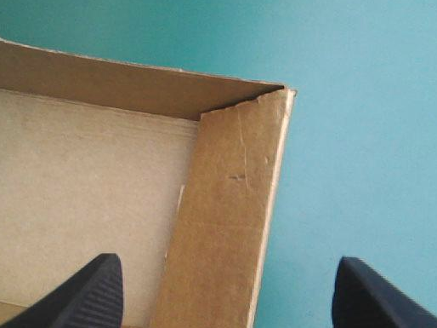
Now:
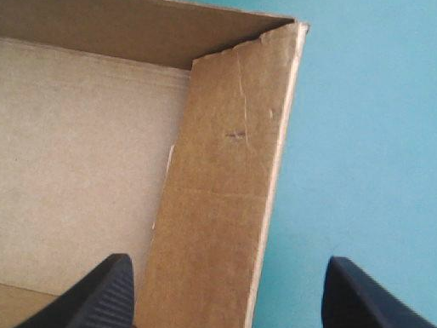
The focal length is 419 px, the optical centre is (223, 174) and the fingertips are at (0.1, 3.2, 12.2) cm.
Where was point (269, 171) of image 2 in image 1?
[265, 207]
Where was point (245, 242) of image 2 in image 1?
[246, 266]
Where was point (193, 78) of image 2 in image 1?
[201, 129]
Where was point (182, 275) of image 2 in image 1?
[191, 296]
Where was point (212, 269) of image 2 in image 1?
[217, 290]
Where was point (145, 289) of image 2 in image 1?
[159, 309]
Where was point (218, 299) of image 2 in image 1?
[223, 315]
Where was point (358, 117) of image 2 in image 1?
[344, 160]
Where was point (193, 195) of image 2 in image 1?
[201, 227]
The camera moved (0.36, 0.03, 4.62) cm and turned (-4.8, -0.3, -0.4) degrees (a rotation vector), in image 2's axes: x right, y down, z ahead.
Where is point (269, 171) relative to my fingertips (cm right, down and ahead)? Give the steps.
In image 1: (265, 207)
Lens distortion: small
Without the rotation = (265, 207) rotated by (4.8, 0.3, 0.4) degrees = (267, 172)
Shift in x = 267 - 269 = -2 px, too small to triangulate
Depth ≈ 20.3 cm
Right of the camera = (x - centre x) × depth / focal length = (269 - 223) × 20.3 / 419 = 2.2 cm
Down from the camera = (y - centre y) × depth / focal length = (171 - 174) × 20.3 / 419 = -0.1 cm
Offset = (right, down, depth) - fingertips = (2.2, -0.1, 20.3) - (0.1, 3.2, 12.2) = (2.1, -3.3, 8.1) cm
If I closed now, would that point be between the fingertips? no
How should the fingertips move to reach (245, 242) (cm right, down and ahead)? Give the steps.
In image 1: (246, 266)
Lens distortion: small
Without the rotation = (246, 266) rotated by (4.8, 0.3, 0.4) degrees = (247, 230)
Shift in y = 230 - 242 = -12 px
Pixels from centre = 230 - 174 = 56 px
Depth = (focal length × move down - pixels from centre × move ahead) / shift = (419 × 0.03 - 56 × 4.62) / (-12) = (12.57 - 258.72) / (-12) = -246.15 / (-12) = 20.5 cm
Right of the camera = (x - centre x) × depth / focal length = (245 - 223) × 20.5 / 419 = 1.1 cm
Down from the camera = (y - centre y) × depth / focal length = (242 - 174) × 20.5 / 419 = 3.3 cm
Offset = (right, down, depth) - fingertips = (1.1, 3.3, 20.5) - (0.1, 3.2, 12.2) = (1.0, 0.1, 8.3) cm
If I closed now, would that point be between the fingertips? no
